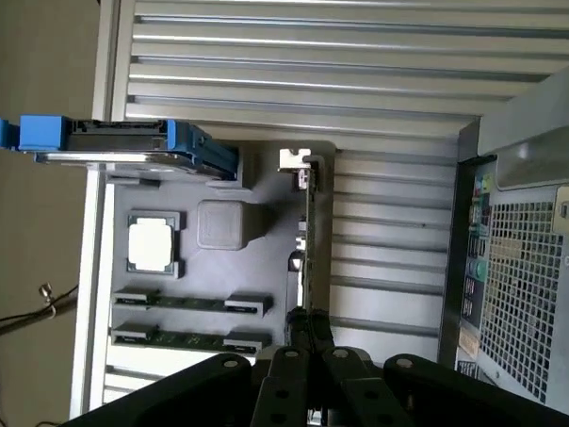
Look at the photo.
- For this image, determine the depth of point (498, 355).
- 0.251 meters
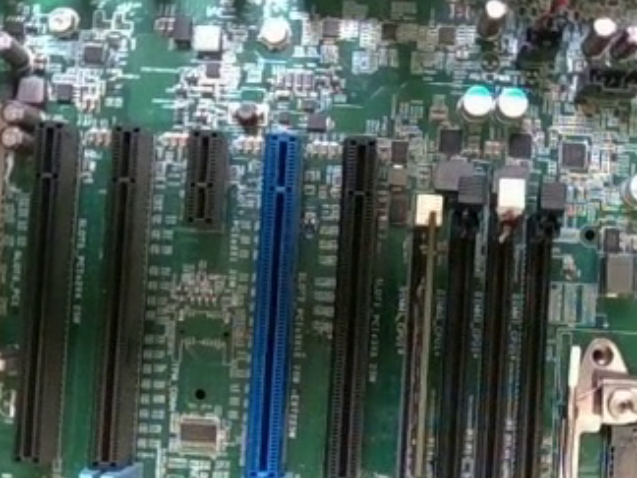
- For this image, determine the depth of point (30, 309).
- 0.205 meters
